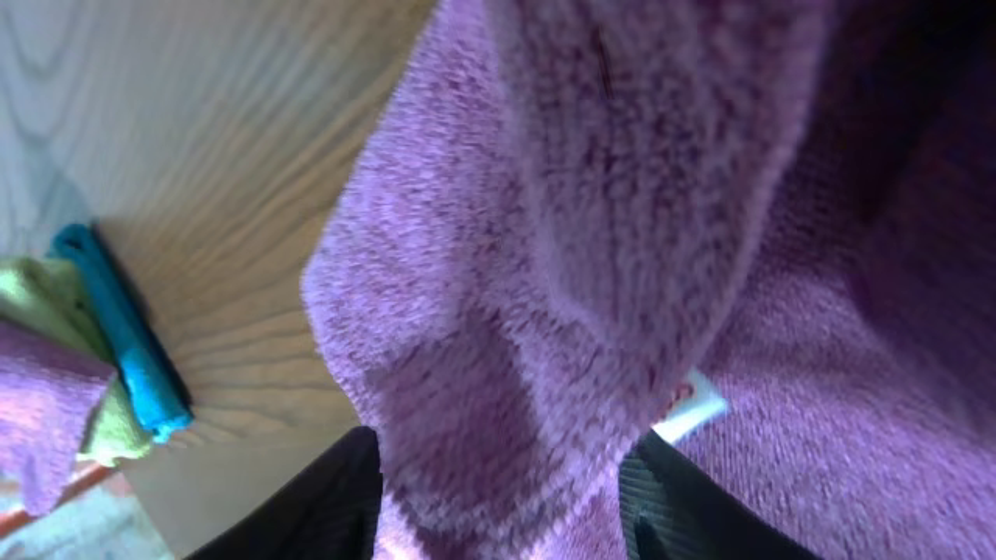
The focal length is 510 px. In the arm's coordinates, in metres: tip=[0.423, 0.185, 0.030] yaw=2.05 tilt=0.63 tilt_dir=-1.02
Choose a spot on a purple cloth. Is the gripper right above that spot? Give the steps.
Purple cloth: pixel (673, 184)
Where the gripper would land: (499, 455)
Offset right in the picture ≈ 0.016 m
Offset up in the picture ≈ 0.051 m
Picture right, in the arm's axes = (cos(yaw), sin(yaw)) = (cos(2.05), sin(2.05)) = (-0.461, 0.887)
Picture up, in the arm's axes = (-sin(yaw), cos(yaw)) = (-0.887, -0.461)
Move = offset right × picture right + offset up × picture up = 0.016 × (-0.461, 0.887) + 0.051 × (-0.887, -0.461) = (-0.053, -0.009) m
New position = tip + move = (0.423, 0.185) + (-0.053, -0.009) = (0.370, 0.176) m
Distance to move = √((-0.053)² + (-0.009)²) = 0.054 m
Lined up (within 0.02 m)? 0.054 ≥ 0.02, so no
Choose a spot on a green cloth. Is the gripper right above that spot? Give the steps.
Green cloth: pixel (42, 294)
Where the gripper would land: (499, 455)
Offset right in the picture ≈ -0.335 m
Offset up in the picture ≈ -0.072 m (measured in the arm's xy plane; from this camera angle, the point appears above the landing spot)
Picture right, in the arm's axes = (cos(yaw), sin(yaw)) = (cos(2.05), sin(2.05)) = (-0.461, 0.887)
Picture up, in the arm's axes = (-sin(yaw), cos(yaw)) = (-0.887, -0.461)
Move = offset right × picture right + offset up × picture up = -0.335 × (-0.461, 0.887) + (-0.072) × (-0.887, -0.461) = (0.218, -0.264) m
New position = tip + move = (0.423, 0.185) + (0.218, -0.264) = (0.641, -0.079) m
Distance to move = √(0.218² + (-0.264)²) = 0.342 m
Lined up (within 0.02 m)? 0.342 ≥ 0.02, so no
